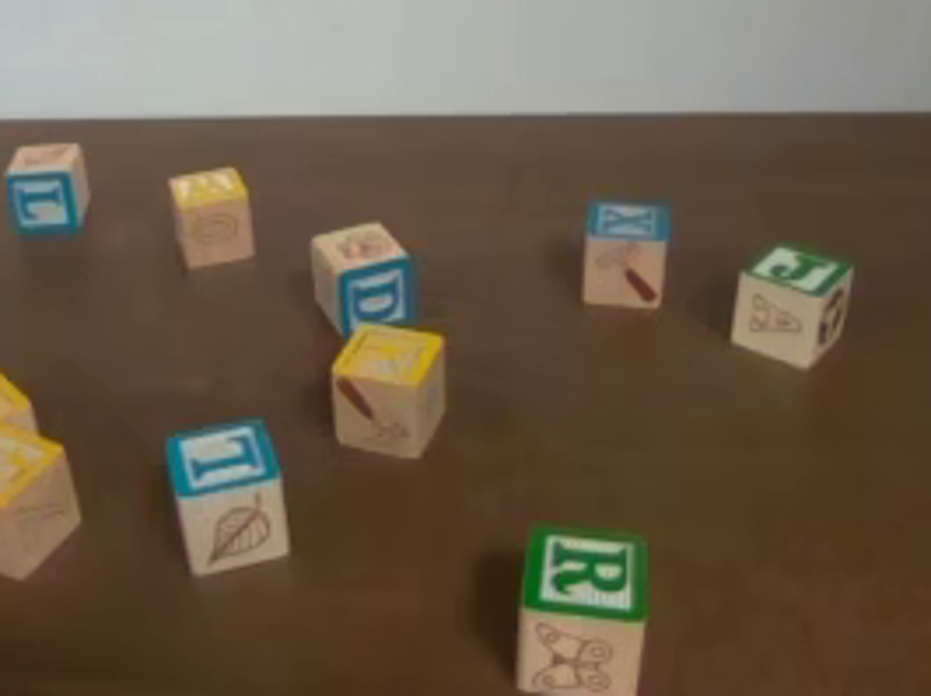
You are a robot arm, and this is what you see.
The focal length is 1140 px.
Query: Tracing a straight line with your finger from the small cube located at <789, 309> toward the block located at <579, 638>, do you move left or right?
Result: left
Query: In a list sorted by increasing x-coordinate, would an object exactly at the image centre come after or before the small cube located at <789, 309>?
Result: before
